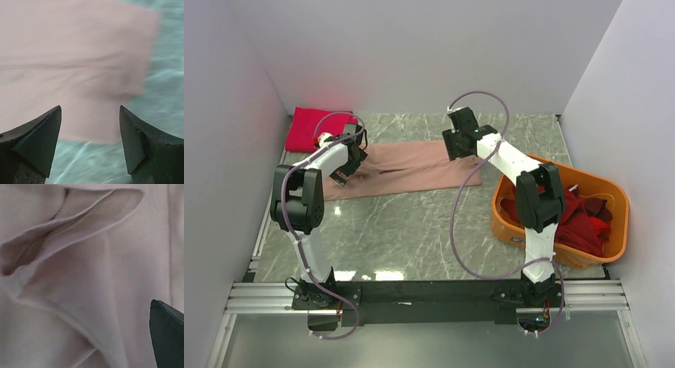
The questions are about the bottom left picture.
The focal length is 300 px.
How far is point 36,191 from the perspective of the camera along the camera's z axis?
164mm

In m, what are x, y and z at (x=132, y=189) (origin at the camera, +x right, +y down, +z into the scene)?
(0.021, -0.045, 0.158)

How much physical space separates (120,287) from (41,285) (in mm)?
53

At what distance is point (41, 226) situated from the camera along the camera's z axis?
147 millimetres

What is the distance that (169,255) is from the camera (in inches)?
7.51

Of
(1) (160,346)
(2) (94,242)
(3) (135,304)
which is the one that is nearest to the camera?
(1) (160,346)

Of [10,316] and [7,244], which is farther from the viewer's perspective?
[10,316]

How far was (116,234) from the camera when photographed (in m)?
0.180

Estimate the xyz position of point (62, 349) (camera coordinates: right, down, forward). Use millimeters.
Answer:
(-19, 48, 197)

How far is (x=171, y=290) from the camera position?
19.9 centimetres

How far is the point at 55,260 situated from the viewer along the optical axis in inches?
6.54

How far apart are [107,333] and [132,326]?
21mm

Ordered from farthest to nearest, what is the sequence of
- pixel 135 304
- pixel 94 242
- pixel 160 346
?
pixel 135 304, pixel 94 242, pixel 160 346

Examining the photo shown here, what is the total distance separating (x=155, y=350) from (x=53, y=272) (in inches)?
2.66

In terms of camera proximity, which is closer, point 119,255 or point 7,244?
point 7,244

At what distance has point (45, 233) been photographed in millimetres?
152

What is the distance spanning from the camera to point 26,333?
0.621ft

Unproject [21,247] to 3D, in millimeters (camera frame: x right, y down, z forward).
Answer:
(-35, -14, 150)

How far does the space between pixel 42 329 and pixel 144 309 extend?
6.7 centimetres

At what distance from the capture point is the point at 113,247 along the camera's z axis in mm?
182

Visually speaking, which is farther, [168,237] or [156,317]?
[168,237]

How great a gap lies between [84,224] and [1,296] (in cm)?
6.9
